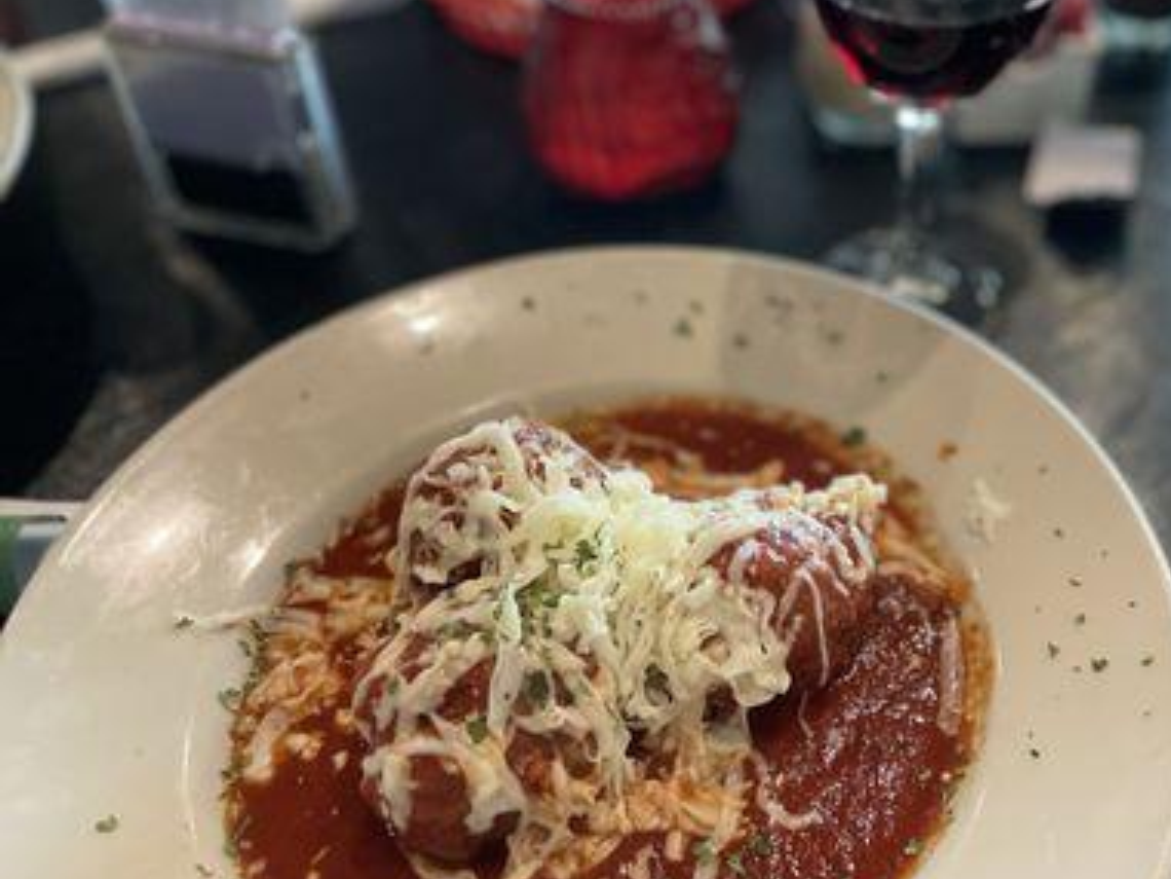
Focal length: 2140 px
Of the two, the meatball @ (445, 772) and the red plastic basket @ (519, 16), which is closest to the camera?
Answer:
the meatball
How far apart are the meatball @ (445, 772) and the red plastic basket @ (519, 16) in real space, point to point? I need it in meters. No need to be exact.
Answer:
0.36 m
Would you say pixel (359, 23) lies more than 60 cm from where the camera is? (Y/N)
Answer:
Y
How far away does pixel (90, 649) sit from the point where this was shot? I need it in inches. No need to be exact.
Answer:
22 in
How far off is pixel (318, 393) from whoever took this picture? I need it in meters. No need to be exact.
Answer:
0.64 m
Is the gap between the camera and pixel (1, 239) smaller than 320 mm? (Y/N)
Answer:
N
